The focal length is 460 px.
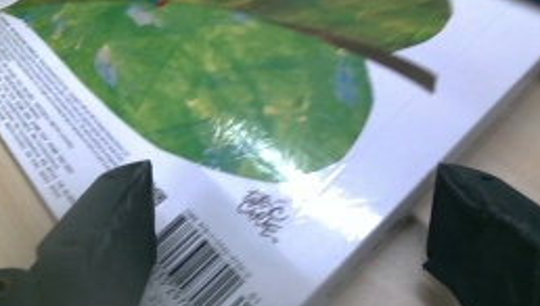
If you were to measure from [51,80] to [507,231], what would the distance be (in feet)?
0.454

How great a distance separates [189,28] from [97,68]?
3.2 cm

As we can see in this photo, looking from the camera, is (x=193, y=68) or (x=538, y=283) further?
(x=193, y=68)

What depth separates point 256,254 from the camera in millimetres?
104

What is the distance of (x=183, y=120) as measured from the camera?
12.7 cm

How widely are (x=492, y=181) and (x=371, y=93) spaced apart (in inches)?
1.77

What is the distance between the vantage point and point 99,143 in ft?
0.427

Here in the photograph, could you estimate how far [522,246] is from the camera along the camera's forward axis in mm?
68

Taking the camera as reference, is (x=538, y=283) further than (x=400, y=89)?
No

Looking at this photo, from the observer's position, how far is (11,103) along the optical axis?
0.487ft

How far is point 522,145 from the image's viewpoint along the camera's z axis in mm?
122

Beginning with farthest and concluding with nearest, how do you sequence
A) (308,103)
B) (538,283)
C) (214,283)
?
1. (308,103)
2. (214,283)
3. (538,283)

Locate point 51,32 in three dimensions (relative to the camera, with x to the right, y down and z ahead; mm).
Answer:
(-78, -43, 160)

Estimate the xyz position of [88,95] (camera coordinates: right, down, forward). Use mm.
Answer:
(-57, -18, 141)

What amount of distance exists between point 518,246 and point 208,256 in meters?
0.064

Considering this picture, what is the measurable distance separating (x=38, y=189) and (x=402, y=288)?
0.103m

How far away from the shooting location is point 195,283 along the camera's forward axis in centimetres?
10.1

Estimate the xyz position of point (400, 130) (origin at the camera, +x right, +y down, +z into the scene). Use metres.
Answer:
(0.029, -0.005, 0.104)

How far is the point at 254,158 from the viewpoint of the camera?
0.385 ft

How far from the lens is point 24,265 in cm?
12.1

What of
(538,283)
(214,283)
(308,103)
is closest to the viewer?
(538,283)

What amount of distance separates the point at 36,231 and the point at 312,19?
0.339 feet
